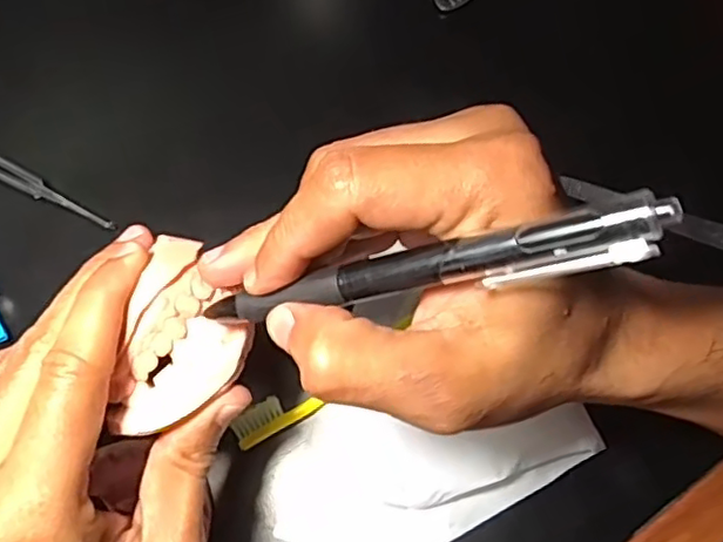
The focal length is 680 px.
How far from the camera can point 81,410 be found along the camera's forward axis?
0.198 meters

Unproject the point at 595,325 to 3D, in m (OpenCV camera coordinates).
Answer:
(0.070, 0.016, 0.201)

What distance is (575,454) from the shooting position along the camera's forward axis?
11.36 inches

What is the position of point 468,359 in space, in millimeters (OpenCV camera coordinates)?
(29, 24, 183)

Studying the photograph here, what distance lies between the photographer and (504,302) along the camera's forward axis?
182 mm

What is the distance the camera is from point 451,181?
0.174 m

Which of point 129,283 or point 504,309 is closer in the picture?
point 504,309

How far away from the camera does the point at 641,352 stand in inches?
8.36

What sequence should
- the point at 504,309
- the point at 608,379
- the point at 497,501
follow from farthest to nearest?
the point at 497,501 > the point at 608,379 > the point at 504,309

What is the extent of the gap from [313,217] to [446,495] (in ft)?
0.505

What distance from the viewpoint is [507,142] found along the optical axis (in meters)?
0.175

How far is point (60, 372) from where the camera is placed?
0.645ft

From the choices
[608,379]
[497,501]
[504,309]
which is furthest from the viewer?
[497,501]

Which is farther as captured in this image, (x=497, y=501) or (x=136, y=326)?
(x=497, y=501)

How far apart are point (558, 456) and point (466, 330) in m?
0.131

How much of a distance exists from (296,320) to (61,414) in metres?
0.071

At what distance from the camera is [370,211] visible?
176 millimetres

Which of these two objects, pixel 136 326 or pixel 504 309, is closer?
pixel 504 309

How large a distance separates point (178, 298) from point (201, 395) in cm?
3.3

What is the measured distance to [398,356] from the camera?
0.179 metres

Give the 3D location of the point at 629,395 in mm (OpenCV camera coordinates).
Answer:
(85, 39, 213)

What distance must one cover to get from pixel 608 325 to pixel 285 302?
97 millimetres

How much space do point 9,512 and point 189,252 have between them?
0.092 meters
